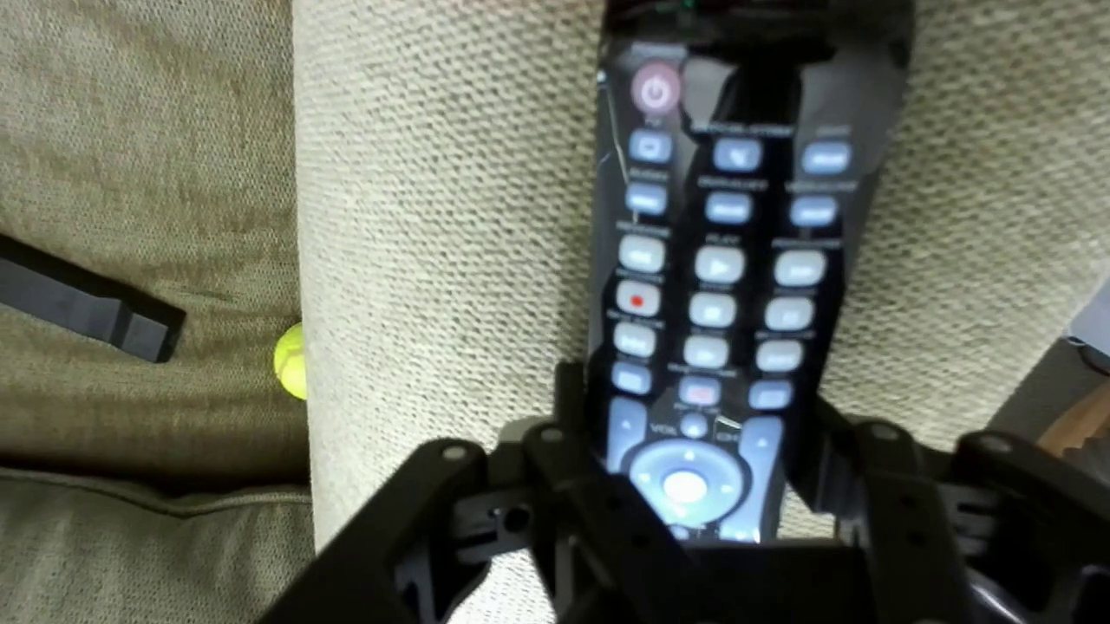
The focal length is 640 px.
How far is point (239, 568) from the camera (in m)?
0.46
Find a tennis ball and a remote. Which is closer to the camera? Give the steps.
Tennis ball: pixel (290, 345), depth: about 48.3 cm
Remote: pixel (749, 87), depth: about 10.2 cm
Depths: 10.2 < 48.3
Answer: remote
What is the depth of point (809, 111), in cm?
10.3
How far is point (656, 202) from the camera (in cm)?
11.5
